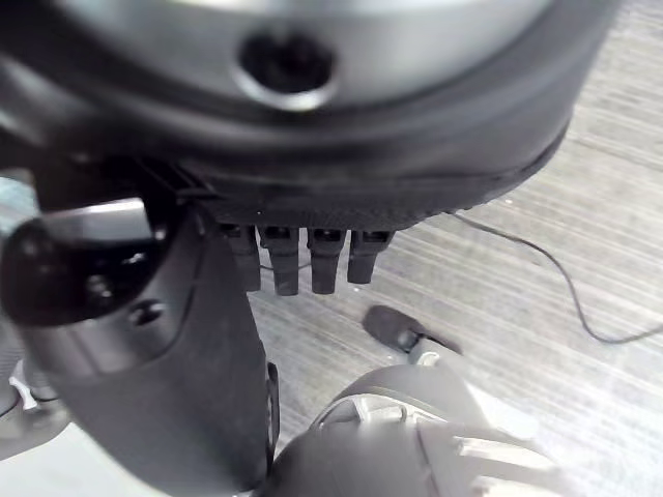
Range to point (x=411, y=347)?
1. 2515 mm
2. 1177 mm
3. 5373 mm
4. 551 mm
4.
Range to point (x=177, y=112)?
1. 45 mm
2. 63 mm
1.
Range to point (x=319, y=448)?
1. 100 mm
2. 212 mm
1.
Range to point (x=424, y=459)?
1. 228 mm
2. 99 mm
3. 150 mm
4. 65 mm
2.
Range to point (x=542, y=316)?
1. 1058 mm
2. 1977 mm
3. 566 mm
3.
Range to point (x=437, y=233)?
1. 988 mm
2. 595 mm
2.
